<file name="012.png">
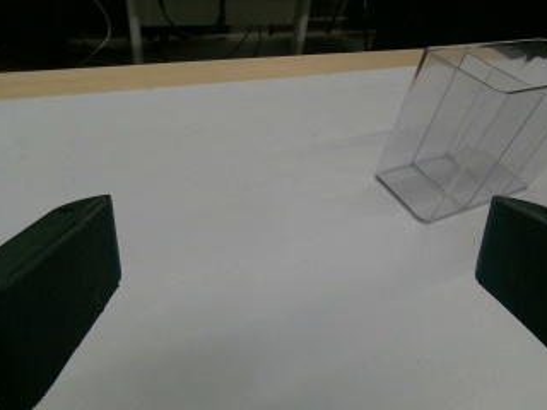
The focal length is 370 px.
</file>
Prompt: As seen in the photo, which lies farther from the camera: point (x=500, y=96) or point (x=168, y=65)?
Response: The farther one is point (x=168, y=65).

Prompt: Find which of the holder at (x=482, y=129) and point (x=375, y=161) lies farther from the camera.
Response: That would be point (x=375, y=161).

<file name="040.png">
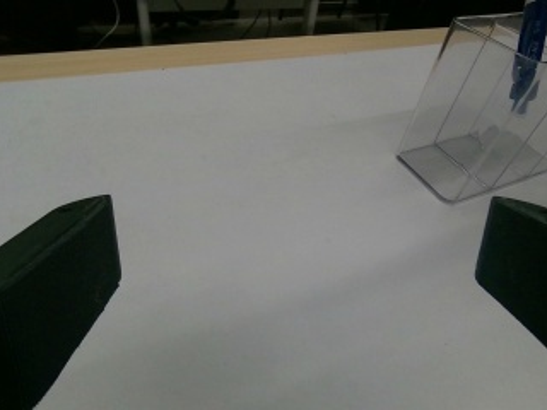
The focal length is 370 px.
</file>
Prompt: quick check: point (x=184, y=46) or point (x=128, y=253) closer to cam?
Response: Point (x=128, y=253) is closer to the camera.

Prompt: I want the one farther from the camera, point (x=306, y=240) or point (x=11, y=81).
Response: Point (x=11, y=81) sits farther back.

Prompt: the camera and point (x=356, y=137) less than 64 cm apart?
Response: yes

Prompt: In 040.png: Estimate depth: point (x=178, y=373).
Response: 16.1 cm or so.

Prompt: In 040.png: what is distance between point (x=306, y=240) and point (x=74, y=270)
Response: Looks like 16.5 cm.

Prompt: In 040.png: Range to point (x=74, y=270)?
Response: It's about 6.7 cm away.

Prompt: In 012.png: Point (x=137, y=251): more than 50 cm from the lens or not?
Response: no

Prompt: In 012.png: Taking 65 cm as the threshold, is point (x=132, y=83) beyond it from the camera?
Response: no

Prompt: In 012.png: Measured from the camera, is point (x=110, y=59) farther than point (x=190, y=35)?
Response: no

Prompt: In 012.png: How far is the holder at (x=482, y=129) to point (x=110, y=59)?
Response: 172.1 cm

